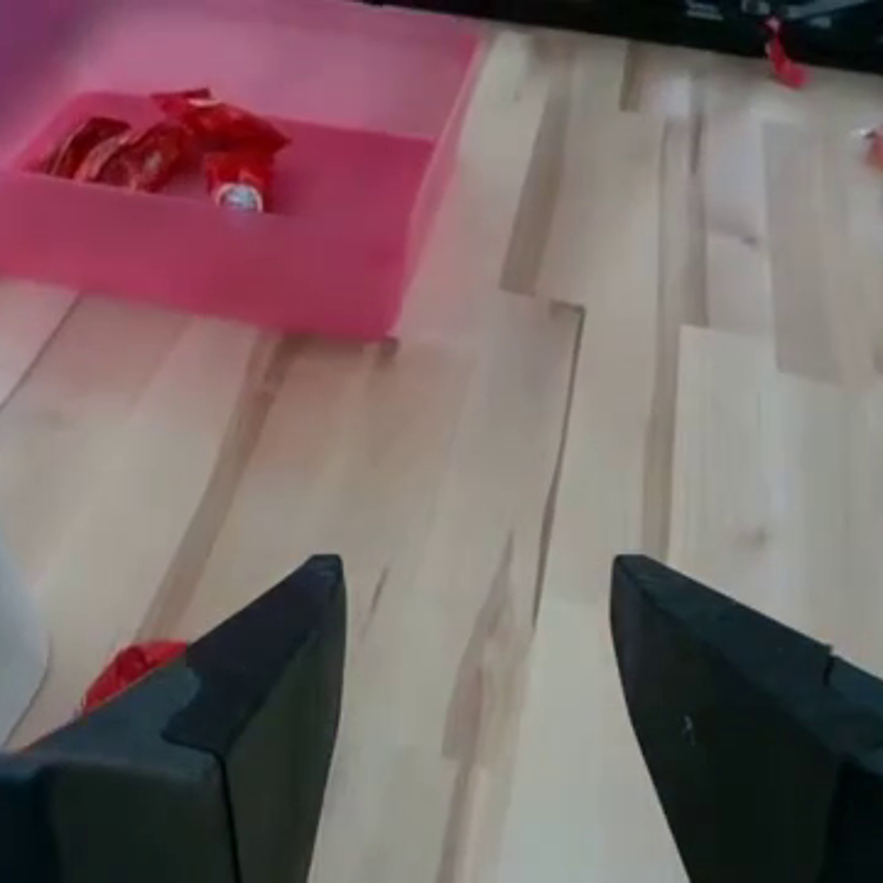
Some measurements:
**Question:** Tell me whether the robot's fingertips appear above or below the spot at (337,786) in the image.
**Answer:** above

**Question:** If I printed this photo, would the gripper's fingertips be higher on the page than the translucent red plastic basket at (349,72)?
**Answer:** no

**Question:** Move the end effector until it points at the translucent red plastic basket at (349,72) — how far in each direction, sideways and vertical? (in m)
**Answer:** left by 0.044 m, then up by 0.101 m

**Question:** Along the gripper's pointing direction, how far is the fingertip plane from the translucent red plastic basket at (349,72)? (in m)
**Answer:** 0.382 m

